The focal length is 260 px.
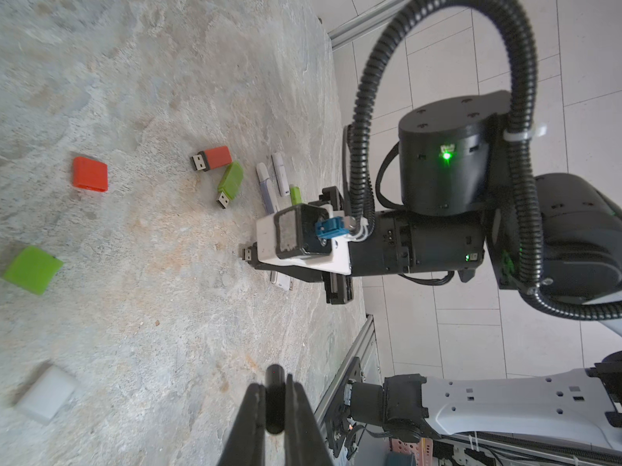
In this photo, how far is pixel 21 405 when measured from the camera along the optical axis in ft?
0.338

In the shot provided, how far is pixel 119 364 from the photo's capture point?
14.5cm

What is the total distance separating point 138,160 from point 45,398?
141mm

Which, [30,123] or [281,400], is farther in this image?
[30,123]

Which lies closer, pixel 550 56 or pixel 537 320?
pixel 550 56

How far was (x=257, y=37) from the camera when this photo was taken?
1.146ft

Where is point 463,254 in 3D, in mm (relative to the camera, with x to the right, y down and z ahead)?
(125, 18, 235)

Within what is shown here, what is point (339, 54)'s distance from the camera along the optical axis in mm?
717

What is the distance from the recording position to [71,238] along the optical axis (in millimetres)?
131

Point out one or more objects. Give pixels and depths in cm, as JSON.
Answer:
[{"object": "green cap", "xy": [33, 269], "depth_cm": 11.0}, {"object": "red cap", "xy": [91, 173], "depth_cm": 14.0}, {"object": "white cap", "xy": [47, 393], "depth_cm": 11.2}]

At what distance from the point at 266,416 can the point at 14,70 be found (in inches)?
7.65

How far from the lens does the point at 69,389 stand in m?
0.121

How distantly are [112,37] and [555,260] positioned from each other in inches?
13.15

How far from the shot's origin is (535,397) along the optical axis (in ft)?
1.155

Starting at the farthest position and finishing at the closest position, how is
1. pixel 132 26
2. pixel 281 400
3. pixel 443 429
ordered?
pixel 443 429, pixel 132 26, pixel 281 400

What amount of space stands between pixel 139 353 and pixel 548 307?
288mm

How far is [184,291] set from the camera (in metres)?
0.196

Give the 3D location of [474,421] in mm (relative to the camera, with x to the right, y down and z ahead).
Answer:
(220, 241, 376)
